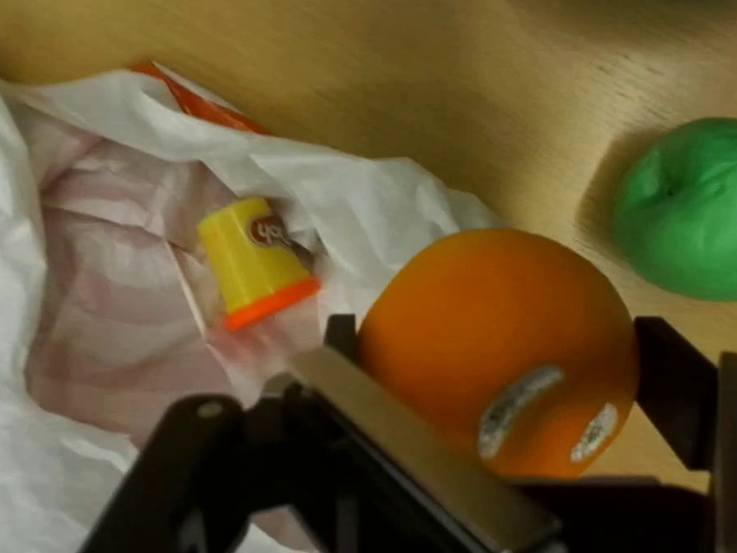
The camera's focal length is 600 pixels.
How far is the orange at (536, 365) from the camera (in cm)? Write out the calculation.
Physical size ≈ 6.4 cm
Edges: (409, 263), (617, 430)
Apparent size = sqrt((617 - 409)^2 + (430 - 263)^2) = 267 px
Distance from the camera = focal length * physical size / apparent size = 600 * 6.4 / 267 = 14.4 cm
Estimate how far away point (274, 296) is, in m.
0.282
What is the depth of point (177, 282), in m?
0.322
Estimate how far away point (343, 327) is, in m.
0.149
